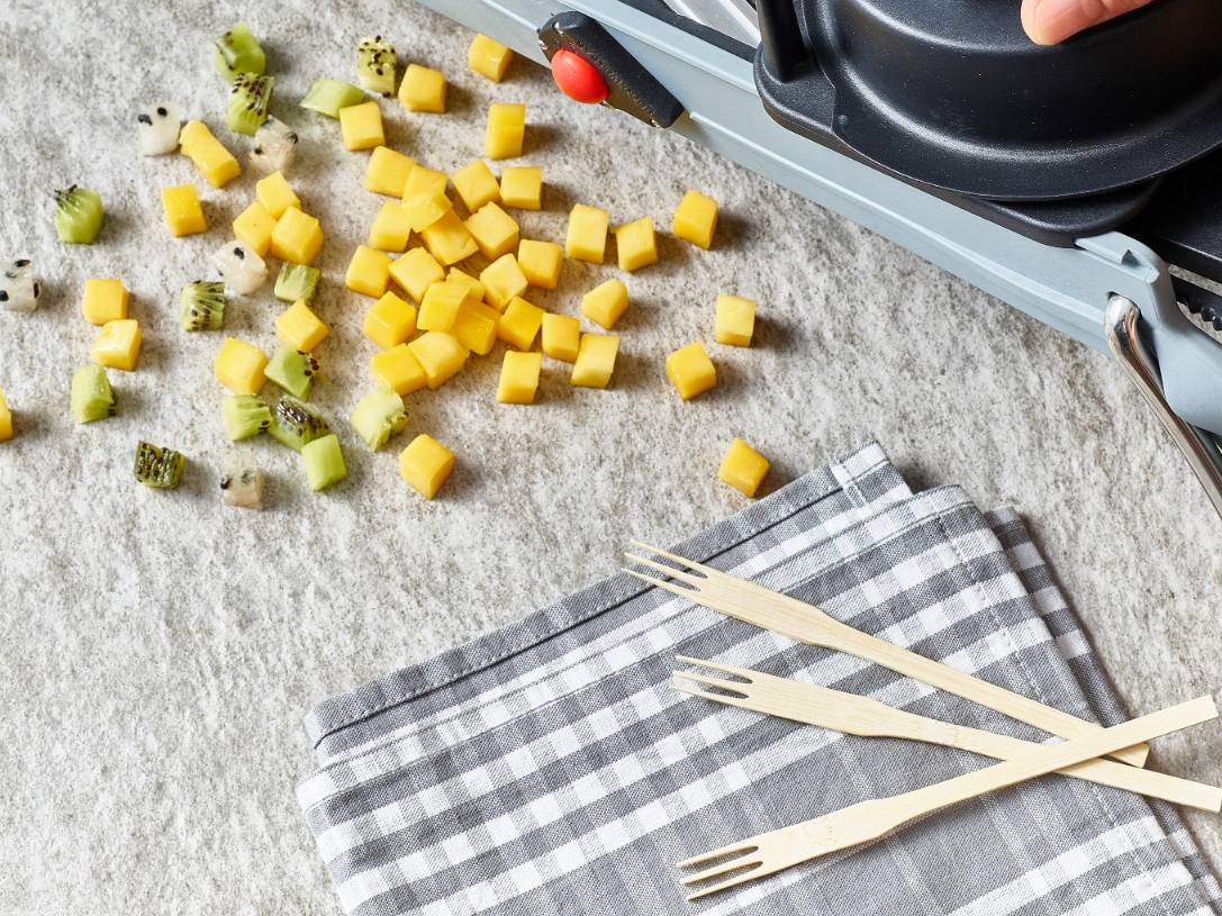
<question>What would the wooden fork at [906, 726] measure tip to tip?
(a) 25.2 cm
(b) 14.5 cm</question>
<answer>b</answer>
<question>what is distance between the wooden fork at [906, 726] and the grey plastic frame of mandoline at [720, 67]
(a) 37.5 cm
(b) 25.8 cm
(c) 12.2 cm
(d) 17.8 cm</question>
<answer>d</answer>
